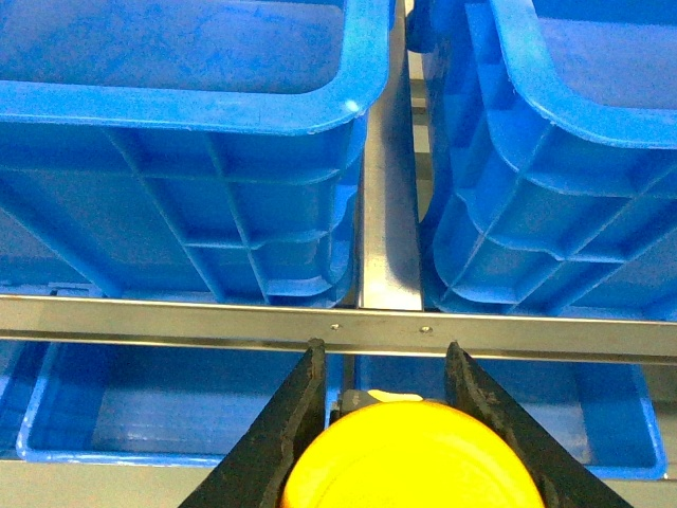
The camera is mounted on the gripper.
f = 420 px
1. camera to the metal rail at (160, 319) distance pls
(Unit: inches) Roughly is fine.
10
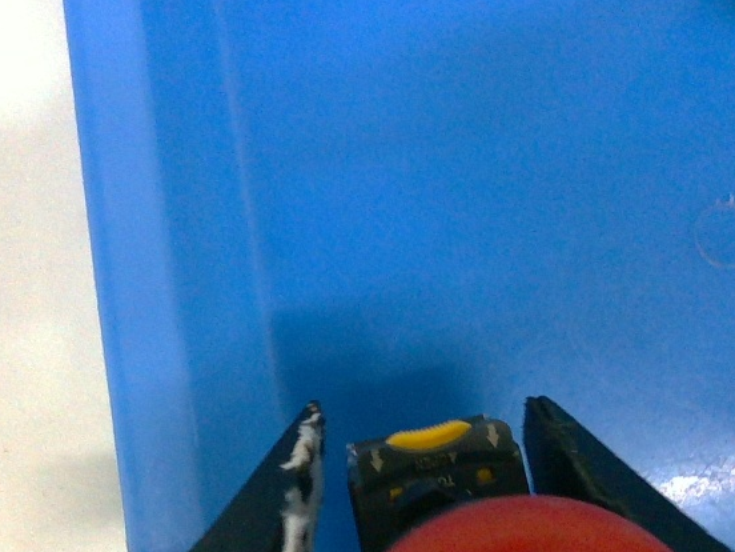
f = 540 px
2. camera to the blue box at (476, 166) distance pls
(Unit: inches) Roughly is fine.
5
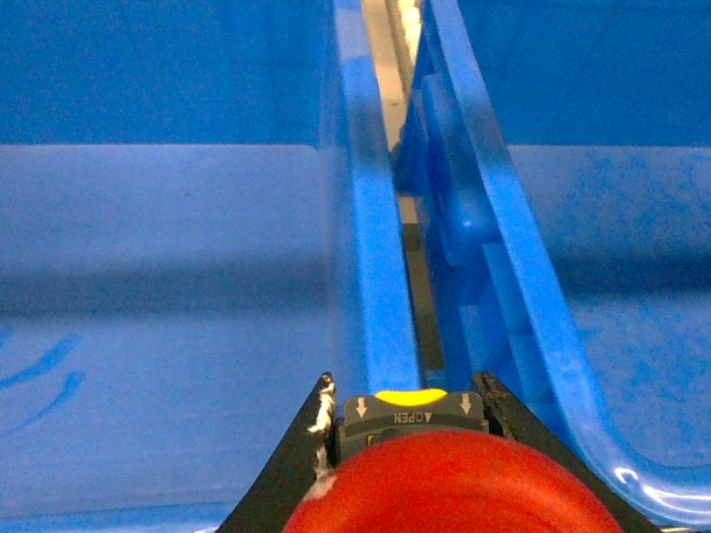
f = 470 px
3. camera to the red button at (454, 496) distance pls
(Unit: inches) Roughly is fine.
2
